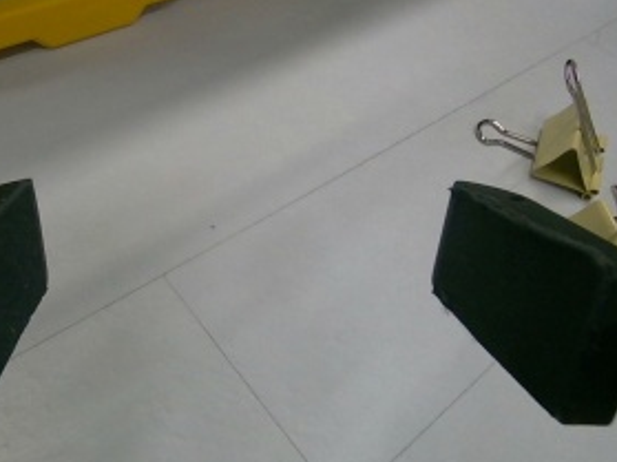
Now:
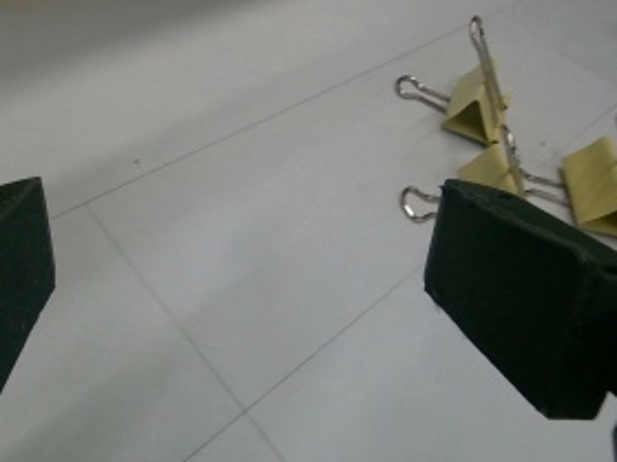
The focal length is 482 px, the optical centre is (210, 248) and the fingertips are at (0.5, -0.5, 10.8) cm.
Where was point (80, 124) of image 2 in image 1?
[154, 188]
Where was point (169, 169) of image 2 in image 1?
[246, 234]
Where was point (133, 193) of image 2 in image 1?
[210, 262]
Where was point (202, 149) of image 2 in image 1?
[278, 211]
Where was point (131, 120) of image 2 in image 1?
[205, 181]
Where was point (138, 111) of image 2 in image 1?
[211, 171]
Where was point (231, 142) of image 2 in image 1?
[307, 202]
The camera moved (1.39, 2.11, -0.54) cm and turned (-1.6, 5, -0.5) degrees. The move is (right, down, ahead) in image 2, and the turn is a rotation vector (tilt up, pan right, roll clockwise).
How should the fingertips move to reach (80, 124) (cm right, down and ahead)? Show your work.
Same point in image 1: (154, 188)
Lens distortion: small
With the camera's turn undone = (154, 188) rotated by (1.6, -5, 0.5) degrees = (111, 173)
Shift in y = 173 − 124 = 49 px
Pixels from centre = 173 − 248 = -75 px
Depth = (focal length × move down − pixels from centre × move ahead) / shift = (482 × 2.11 − (-75) × (-0.54)) / 49 = (1017.02 − 40.5) / 49 = 976.52 / 49 = 19.9 cm
Right of the camera = (x − centre x) × depth / focal length = (80 − 210) × 19.9 / 482 = -5.4 cm
Down from the camera = (y − centre y) × depth / focal length = (124 − 248) × 19.9 / 482 = -5.1 cm
Offset = (right, down, depth) − fingertips = (-5.4, -5.1, 19.9) − (0.5, -0.5, 10.8) = (-5.9, -4.6, 9.1) cm
Between the fingers? no
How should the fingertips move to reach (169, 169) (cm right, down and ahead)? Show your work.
Same point in image 1: (246, 234)
Lens distortion: small
With the camera's turn undone = (246, 234) rotated by (1.6, -5, 0.5) degrees = (204, 221)
Shift in y = 221 − 169 = 52 px
Pixels from centre = 221 − 248 = -27 px
Depth = (focal length × move down − pixels from centre × move ahead) / shift = (482 × 2.11 − (-27) × (-0.54)) / 52 = (1017.02 − 14.58) / 52 = 1002.44 / 52 = 19.3 cm
Right of the camera = (x − centre x) × depth / focal length = (169 − 210) × 19.3 / 482 = -1.6 cm
Down from the camera = (y − centre y) × depth / focal length = (169 − 248) × 19.3 / 482 = -3.2 cm
Offset = (right, down, depth) − fingertips = (-1.6, -3.2, 19.3) − (0.5, -0.5, 10.8) = (-2.1, -2.7, 8.5) cm
Between the fingers? no
